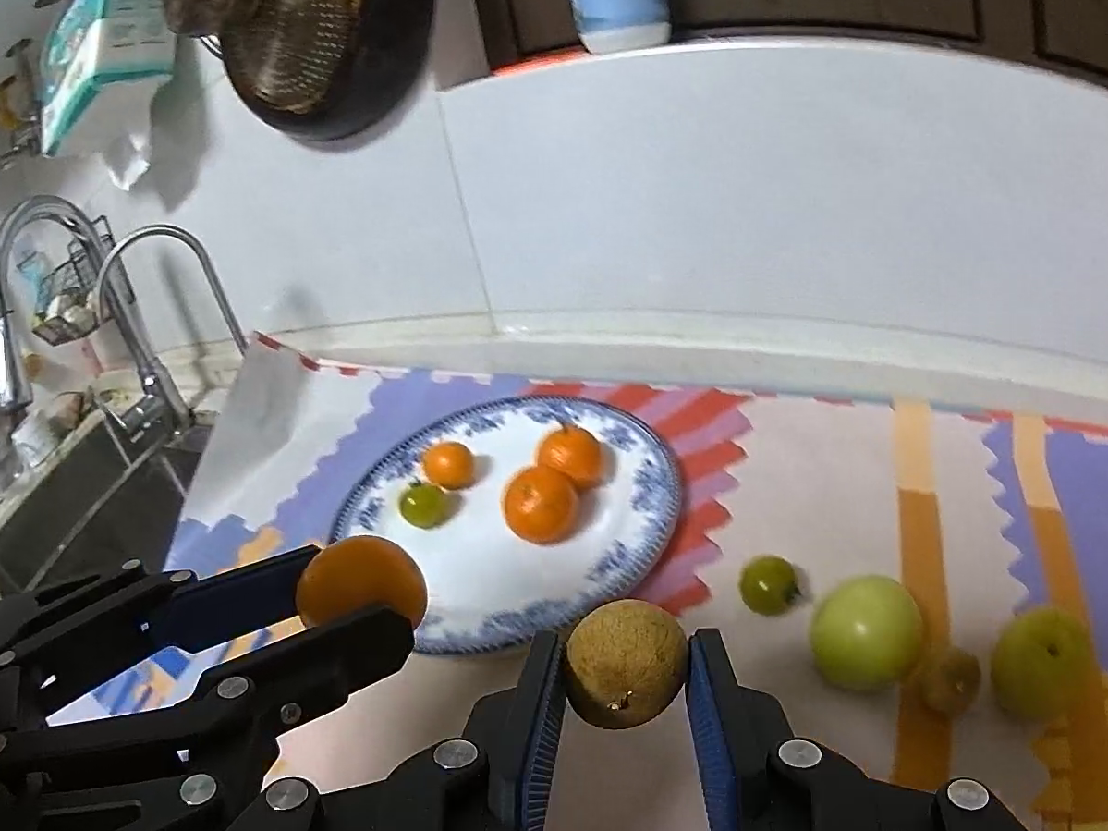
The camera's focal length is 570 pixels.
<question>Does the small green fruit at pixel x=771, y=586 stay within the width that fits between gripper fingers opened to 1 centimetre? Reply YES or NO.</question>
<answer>NO.</answer>
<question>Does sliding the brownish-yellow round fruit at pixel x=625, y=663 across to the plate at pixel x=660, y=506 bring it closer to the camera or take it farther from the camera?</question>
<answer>farther</answer>
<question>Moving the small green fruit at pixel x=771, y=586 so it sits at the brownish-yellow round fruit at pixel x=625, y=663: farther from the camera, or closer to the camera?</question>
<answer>closer</answer>
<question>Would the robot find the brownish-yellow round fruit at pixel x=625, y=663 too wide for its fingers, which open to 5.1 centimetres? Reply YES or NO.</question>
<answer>NO.</answer>
